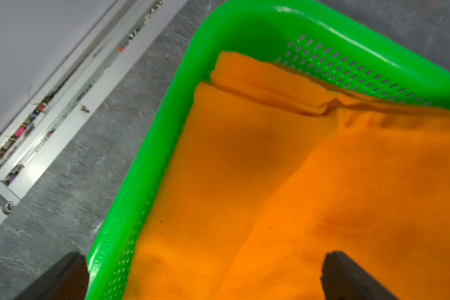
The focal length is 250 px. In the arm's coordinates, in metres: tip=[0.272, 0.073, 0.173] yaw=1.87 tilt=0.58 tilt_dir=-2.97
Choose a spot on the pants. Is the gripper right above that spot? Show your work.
Pants: at (342, 194)
Spot straight below the gripper: (191, 217)
Error right in the image ≈ 0.121 m
Error up in the image ≈ 0.009 m
Image right, in the arm's axes = (cos(yaw), sin(yaw)) = (cos(1.87), sin(1.87)) = (-0.295, 0.956)
Image up, in the arm's axes = (-sin(yaw), cos(yaw)) = (-0.956, -0.295)
Move = error right × image right + error up × image up = 0.121 × (-0.295, 0.956) + 0.009 × (-0.956, -0.295) = (-0.044, 0.113) m
Goal = tip + move = (0.272, 0.073) + (-0.044, 0.113) = (0.228, 0.186) m
Distance to move = √((-0.044)² + 0.113²) = 0.121 m
Lined up (within 0.02 m)? 0.121 ≥ 0.02, so no
